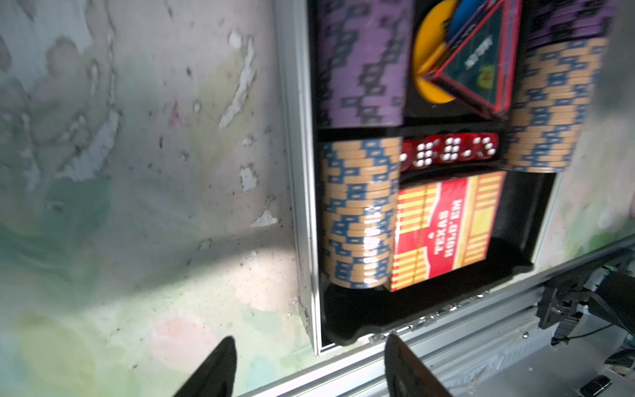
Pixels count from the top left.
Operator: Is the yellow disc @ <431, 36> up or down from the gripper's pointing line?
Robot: For pointing at the yellow disc @ <431, 36>, the required vertical shift in the end effector's frame is up.
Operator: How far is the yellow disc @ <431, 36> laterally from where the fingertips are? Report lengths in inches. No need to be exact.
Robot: Roughly 2 in to the right for the yellow disc @ <431, 36>.
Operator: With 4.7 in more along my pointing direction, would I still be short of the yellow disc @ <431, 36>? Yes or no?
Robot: No.
